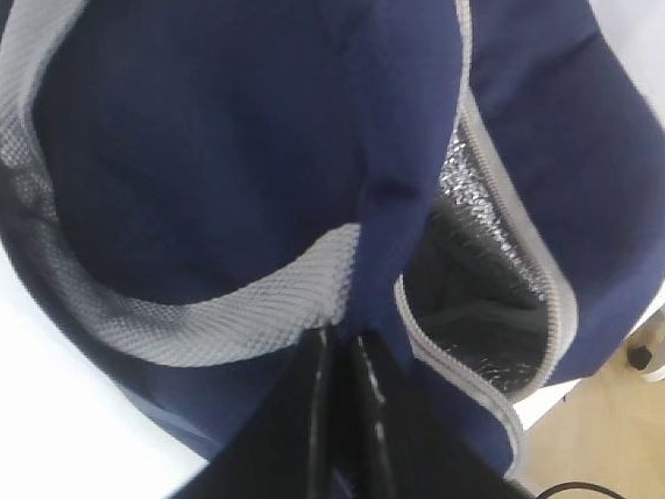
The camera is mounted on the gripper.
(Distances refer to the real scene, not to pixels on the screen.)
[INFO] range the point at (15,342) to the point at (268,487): 23.5 cm
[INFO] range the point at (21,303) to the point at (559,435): 132.5 cm
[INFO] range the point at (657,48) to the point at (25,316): 46.1 cm
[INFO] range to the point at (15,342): 26.0 cm
